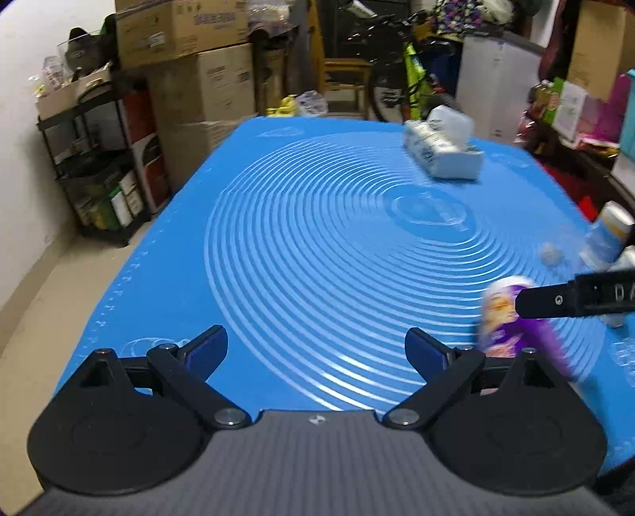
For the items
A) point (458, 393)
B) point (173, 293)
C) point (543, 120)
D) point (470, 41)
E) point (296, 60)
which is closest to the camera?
point (458, 393)

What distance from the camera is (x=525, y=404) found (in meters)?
0.052

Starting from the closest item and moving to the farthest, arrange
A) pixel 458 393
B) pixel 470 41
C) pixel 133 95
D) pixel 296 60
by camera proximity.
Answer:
1. pixel 458 393
2. pixel 133 95
3. pixel 470 41
4. pixel 296 60

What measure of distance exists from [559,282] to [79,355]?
49.0 cm

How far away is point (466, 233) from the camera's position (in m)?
0.311

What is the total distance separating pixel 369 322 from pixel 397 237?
0.114 metres

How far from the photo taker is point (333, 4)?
202.7 cm

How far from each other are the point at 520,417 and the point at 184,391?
8.3cm

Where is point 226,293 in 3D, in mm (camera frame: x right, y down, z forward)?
(-78, 29, 245)

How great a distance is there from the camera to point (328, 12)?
210.9 centimetres

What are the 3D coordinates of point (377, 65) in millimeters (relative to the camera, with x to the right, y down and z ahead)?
(351, -1146, 1456)

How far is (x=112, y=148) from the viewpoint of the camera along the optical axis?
0.851 meters

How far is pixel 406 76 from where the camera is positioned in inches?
46.92

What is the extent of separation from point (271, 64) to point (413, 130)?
4.015 feet

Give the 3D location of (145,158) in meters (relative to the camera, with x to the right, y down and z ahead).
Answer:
(-0.647, -0.380, 0.932)

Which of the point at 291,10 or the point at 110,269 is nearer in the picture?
the point at 110,269

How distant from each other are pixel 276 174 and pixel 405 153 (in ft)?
0.730

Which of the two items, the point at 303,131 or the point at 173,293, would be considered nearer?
the point at 173,293

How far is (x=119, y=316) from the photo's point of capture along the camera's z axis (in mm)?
220

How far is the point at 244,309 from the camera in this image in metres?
0.235

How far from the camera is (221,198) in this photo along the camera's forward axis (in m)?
0.352

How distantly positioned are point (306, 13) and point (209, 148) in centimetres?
140.8

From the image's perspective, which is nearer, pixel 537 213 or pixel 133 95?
pixel 537 213
